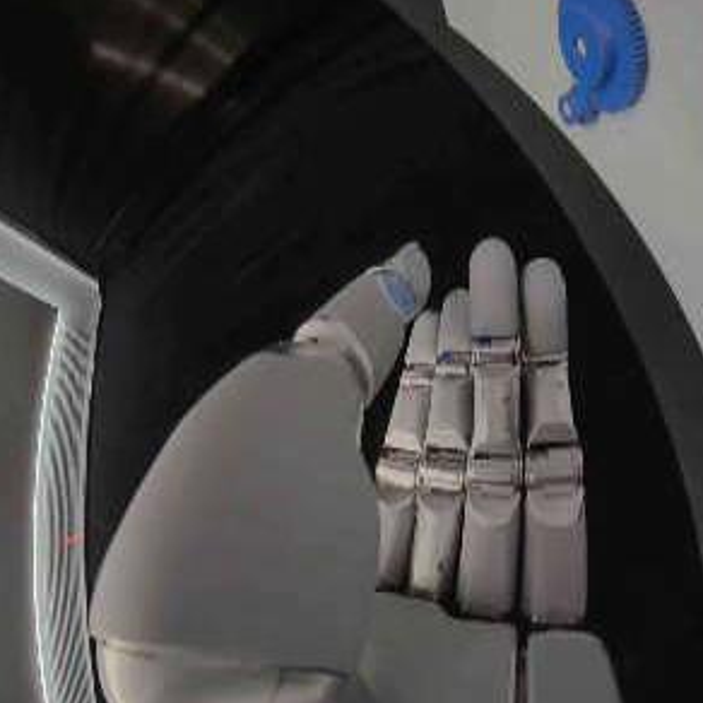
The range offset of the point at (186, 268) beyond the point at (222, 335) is 0.22 m.
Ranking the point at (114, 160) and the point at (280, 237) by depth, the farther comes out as the point at (114, 160).
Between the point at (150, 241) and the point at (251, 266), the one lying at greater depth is the point at (150, 241).
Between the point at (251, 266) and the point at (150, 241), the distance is 0.90 m.
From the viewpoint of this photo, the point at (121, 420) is 1.26 m away.
